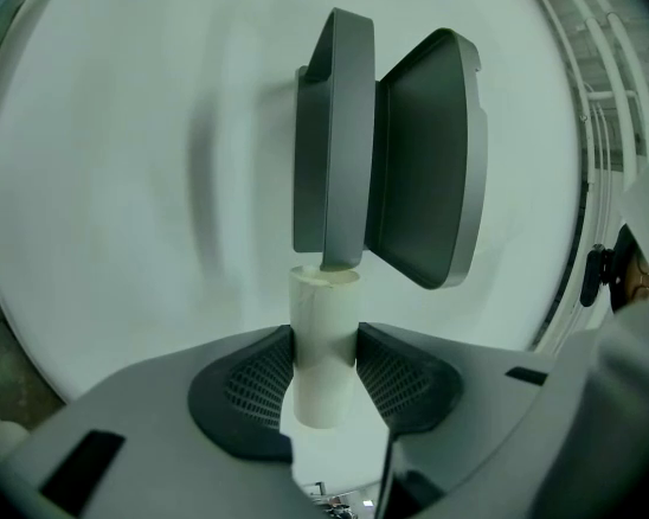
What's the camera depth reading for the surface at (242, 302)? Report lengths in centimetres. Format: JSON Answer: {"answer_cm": 16.4}
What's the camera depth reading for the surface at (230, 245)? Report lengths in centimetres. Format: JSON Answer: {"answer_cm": 14.1}
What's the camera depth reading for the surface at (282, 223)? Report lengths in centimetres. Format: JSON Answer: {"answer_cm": 14.6}
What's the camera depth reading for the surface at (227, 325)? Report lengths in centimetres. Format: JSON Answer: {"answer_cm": 16.9}
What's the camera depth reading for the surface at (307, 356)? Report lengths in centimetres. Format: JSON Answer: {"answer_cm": 9.0}
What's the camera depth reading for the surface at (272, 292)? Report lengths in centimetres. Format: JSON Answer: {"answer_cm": 16.8}
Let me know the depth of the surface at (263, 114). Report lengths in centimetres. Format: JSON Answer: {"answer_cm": 10.9}
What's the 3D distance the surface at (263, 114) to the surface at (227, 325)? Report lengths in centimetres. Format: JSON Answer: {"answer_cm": 19.9}
